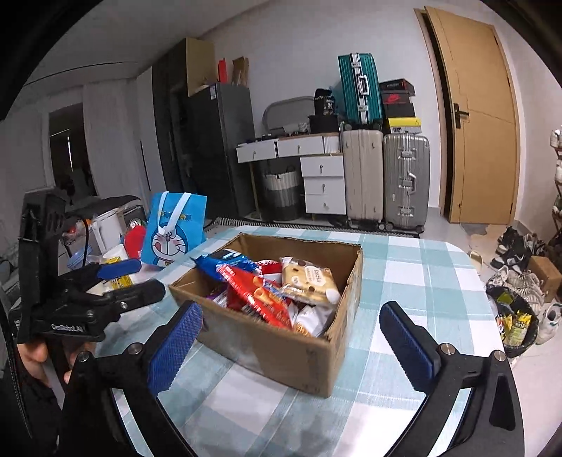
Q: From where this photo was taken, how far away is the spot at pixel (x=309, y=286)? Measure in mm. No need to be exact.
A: approx. 214 mm
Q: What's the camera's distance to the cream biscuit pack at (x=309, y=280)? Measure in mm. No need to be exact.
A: approx. 225 mm
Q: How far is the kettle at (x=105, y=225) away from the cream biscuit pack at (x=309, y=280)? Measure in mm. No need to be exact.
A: approx. 994 mm
